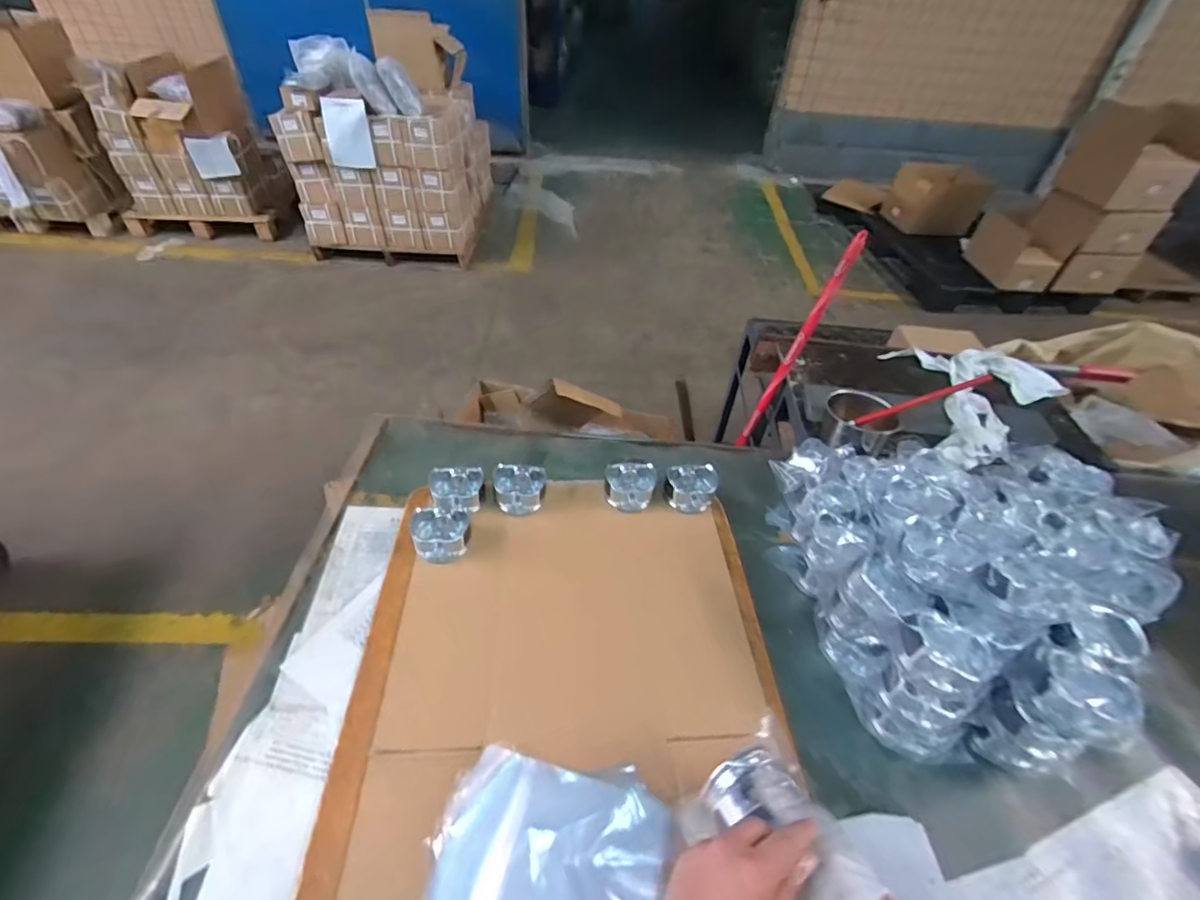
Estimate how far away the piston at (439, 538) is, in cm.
76.6
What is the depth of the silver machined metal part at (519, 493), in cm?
83.7
